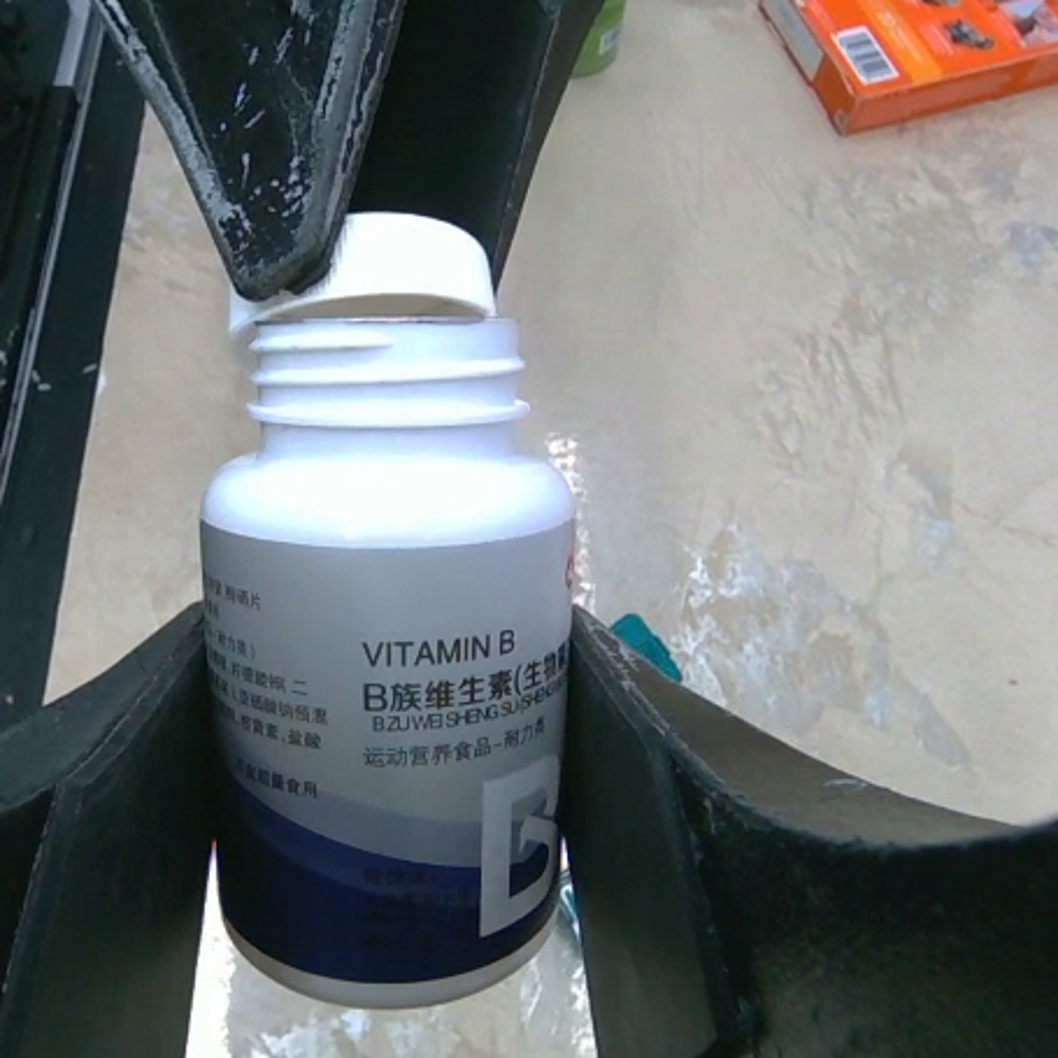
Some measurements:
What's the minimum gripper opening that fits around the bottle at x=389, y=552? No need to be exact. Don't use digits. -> five centimetres
